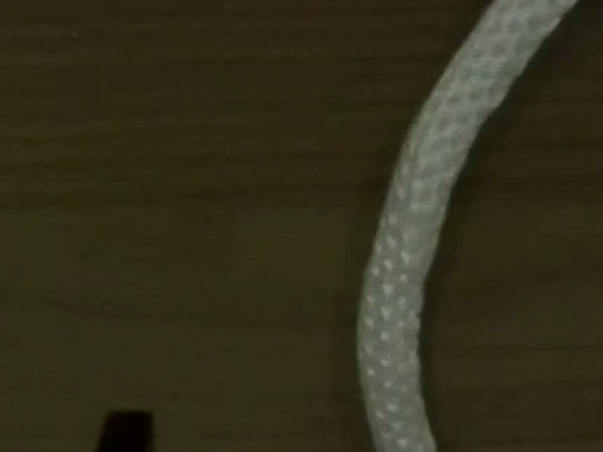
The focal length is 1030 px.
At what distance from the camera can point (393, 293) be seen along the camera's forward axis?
232 millimetres

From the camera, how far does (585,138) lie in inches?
9.51

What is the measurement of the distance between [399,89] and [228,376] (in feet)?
0.26

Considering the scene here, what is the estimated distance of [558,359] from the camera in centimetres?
25.3

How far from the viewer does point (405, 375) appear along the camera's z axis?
0.24 meters

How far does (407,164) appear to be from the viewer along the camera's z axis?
0.23 m

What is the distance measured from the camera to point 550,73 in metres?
0.24

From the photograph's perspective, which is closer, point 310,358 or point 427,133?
point 427,133

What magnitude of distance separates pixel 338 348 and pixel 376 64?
0.07 metres

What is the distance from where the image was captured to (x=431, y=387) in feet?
0.83

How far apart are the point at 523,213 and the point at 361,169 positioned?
1.55 inches

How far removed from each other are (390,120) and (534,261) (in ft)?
0.16

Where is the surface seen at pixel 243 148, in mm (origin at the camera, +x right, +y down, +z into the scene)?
(-13, -17, 237)

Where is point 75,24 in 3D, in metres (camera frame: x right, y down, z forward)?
(-0.050, -0.044, 0.228)

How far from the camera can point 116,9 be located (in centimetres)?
22.8

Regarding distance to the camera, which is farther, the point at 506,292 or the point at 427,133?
the point at 506,292

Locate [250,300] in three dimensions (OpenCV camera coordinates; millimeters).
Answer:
(-12, 18, 244)

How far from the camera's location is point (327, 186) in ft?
0.79

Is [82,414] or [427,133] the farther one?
[82,414]

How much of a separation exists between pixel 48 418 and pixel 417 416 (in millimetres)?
89

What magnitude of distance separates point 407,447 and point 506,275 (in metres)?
0.05
